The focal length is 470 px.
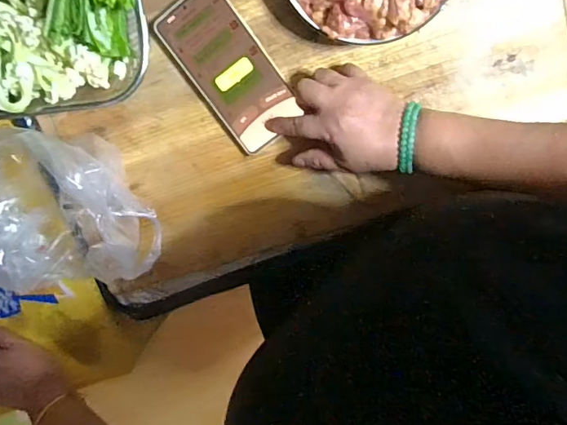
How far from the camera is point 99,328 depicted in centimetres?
56.9

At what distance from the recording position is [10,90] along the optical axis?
429 mm

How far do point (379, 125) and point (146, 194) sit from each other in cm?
25.9

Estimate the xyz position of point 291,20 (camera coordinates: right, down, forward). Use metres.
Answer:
(0.008, -0.196, 0.474)

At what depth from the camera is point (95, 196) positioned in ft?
1.302

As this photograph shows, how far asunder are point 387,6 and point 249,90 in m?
0.152

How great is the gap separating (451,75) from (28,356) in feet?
1.903

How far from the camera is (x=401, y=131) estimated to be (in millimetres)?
422

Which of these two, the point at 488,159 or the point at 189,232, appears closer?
the point at 488,159

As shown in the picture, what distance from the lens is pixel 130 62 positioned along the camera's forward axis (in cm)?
44.1

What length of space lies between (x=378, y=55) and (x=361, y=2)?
0.211 feet

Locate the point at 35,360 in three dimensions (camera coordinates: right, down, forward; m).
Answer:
(-0.301, 0.180, 0.563)

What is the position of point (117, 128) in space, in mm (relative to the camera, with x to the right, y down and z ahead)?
(-178, -90, 495)

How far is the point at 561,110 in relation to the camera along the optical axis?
0.488m

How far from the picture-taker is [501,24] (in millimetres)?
465

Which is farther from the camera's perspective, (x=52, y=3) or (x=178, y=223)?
(x=178, y=223)

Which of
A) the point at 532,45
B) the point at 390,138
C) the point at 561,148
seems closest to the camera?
the point at 561,148

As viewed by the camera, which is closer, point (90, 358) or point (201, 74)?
point (201, 74)

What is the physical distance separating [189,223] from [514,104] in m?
0.367

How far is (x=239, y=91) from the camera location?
474mm

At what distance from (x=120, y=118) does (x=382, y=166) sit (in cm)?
27.8

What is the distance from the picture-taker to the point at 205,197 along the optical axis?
20.31 inches

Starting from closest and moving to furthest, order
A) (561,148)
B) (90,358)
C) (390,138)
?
(561,148) → (390,138) → (90,358)
